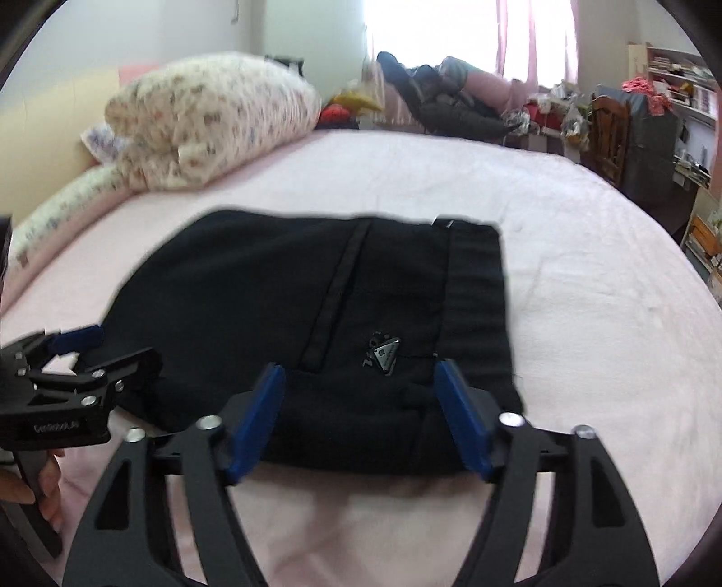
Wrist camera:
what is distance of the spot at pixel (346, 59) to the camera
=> 146.9 centimetres
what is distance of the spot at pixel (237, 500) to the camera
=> 9.9 centimetres
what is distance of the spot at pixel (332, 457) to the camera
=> 9.9 centimetres
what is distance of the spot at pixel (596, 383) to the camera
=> 13.0 centimetres
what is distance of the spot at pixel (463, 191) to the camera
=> 34.0 centimetres
